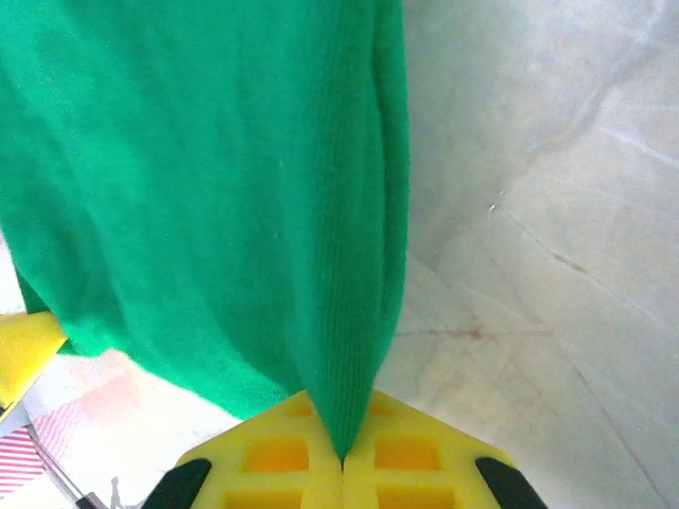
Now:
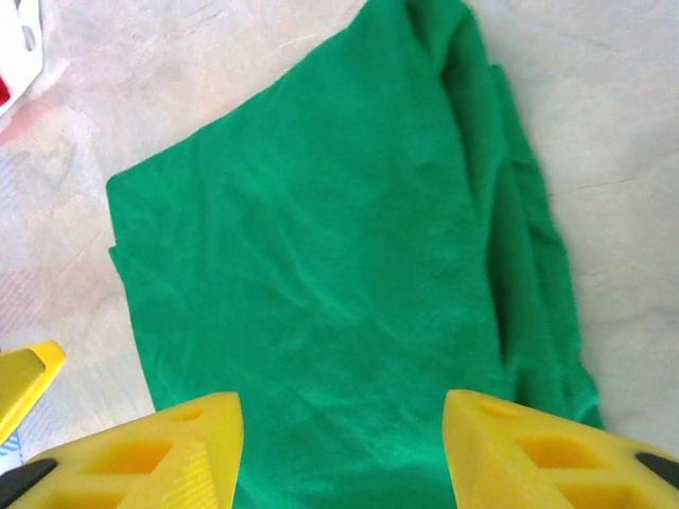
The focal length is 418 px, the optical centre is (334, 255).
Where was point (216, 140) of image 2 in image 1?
out of view
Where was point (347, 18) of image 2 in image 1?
out of view
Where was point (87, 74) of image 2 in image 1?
out of view
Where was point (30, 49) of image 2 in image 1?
out of view
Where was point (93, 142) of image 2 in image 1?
out of view
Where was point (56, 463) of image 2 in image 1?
on the gripper
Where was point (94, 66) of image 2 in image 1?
out of view
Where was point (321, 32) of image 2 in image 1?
out of view
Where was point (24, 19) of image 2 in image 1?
out of view
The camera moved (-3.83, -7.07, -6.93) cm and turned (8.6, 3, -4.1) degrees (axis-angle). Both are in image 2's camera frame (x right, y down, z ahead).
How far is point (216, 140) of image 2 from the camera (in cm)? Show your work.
Same point in image 1: out of view, so can't triangulate
Estimated depth ≈ 19.2 cm
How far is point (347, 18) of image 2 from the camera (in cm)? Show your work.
Same point in image 1: out of view, so can't triangulate
Estimated depth ≈ 15.6 cm
